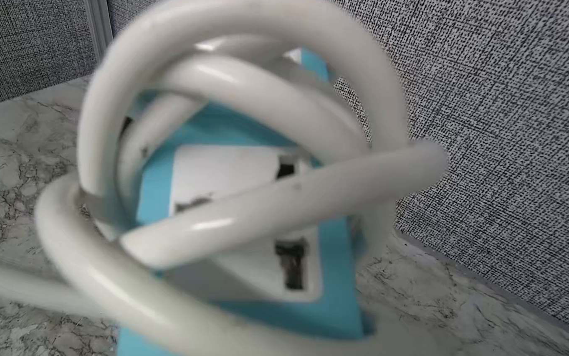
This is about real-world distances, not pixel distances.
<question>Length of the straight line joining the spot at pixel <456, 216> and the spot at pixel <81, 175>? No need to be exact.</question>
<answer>48 cm</answer>
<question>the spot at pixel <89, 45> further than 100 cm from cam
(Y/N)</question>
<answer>N</answer>
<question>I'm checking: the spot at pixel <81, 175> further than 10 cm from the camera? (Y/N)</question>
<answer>N</answer>
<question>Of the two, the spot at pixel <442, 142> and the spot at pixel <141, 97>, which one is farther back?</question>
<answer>the spot at pixel <442, 142></answer>
